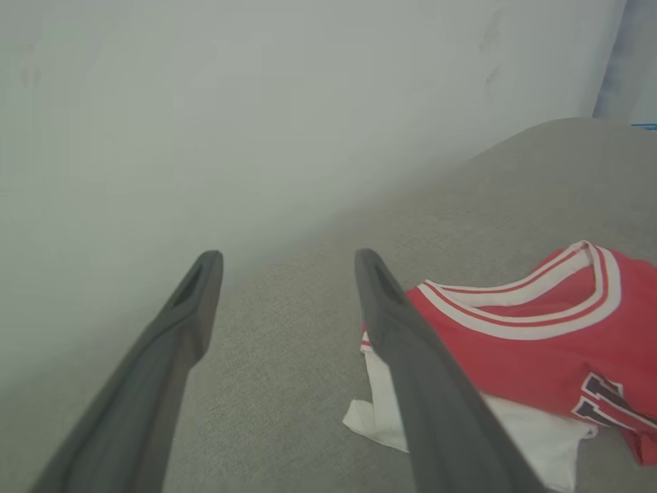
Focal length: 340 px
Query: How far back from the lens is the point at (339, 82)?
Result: 517mm
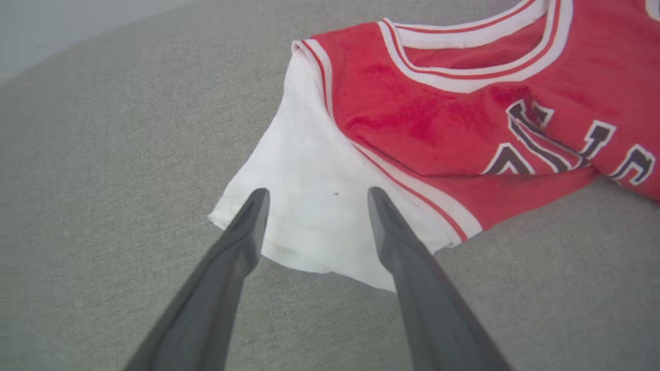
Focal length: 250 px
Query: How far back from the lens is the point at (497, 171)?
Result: 143mm
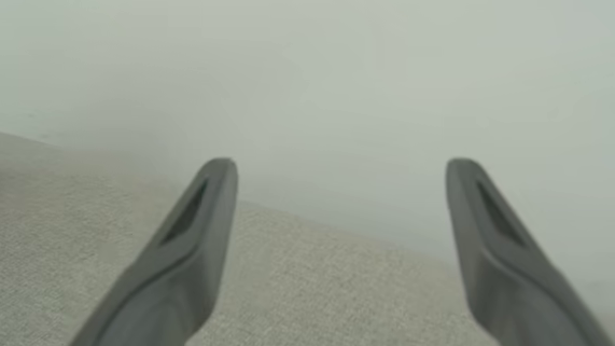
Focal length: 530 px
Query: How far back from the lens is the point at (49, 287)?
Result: 306mm
